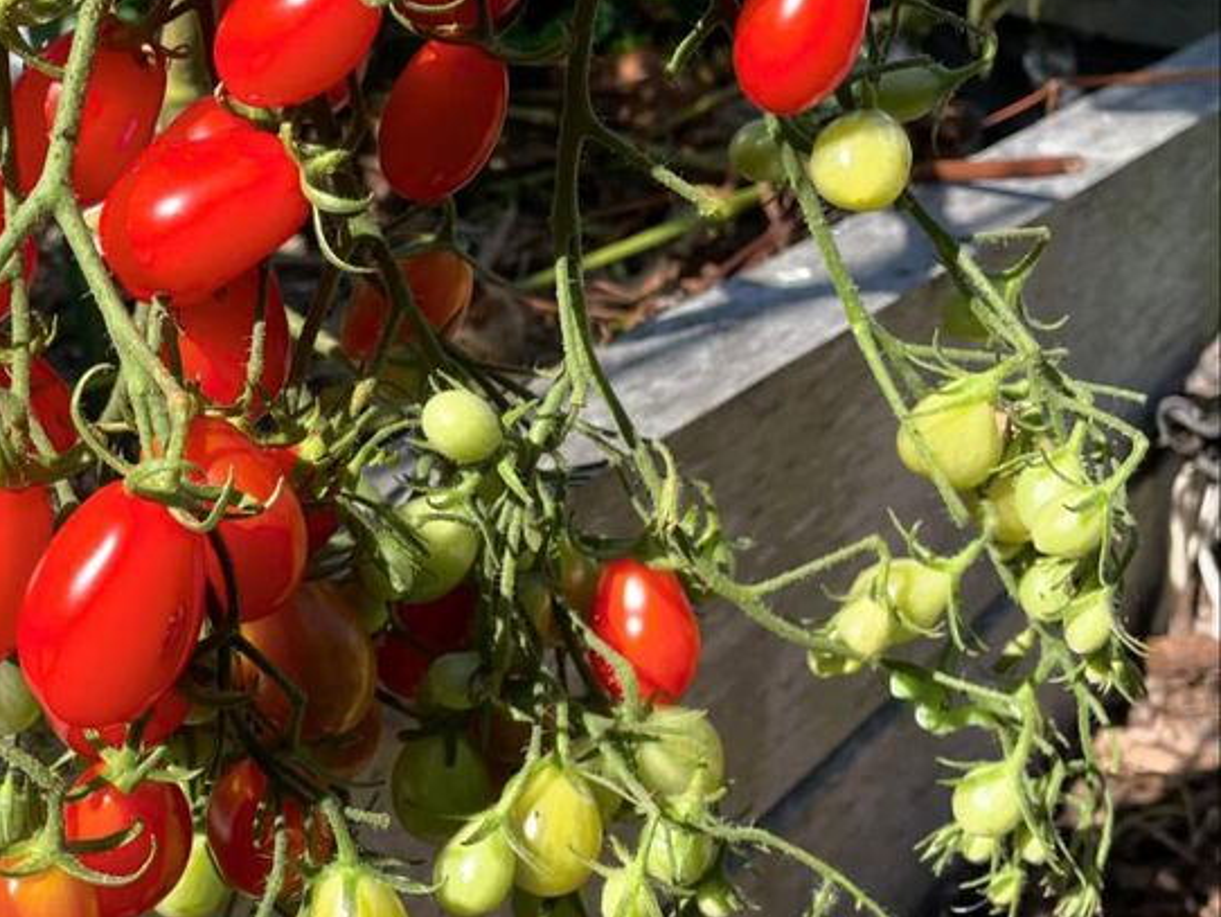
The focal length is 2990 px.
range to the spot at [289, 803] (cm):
48.8
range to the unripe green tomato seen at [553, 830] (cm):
50.0
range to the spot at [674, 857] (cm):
49.6
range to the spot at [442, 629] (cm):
53.8
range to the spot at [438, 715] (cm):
52.6
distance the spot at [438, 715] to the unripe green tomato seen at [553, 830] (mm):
36
